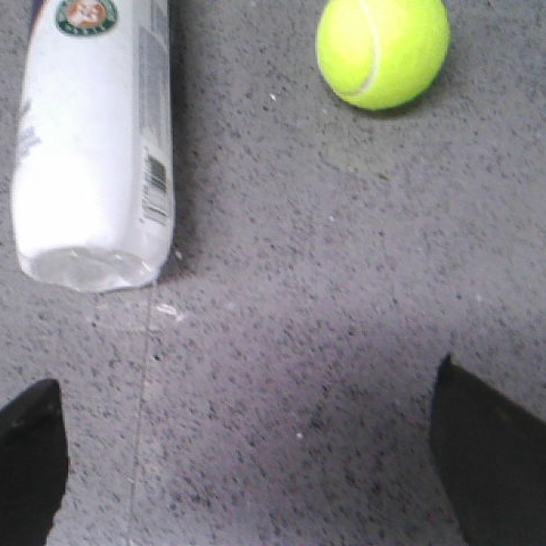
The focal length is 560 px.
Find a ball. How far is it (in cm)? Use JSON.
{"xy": [381, 48], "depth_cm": 27.0}
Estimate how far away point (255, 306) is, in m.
0.282
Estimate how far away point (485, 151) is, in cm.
30.2
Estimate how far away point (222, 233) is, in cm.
29.9
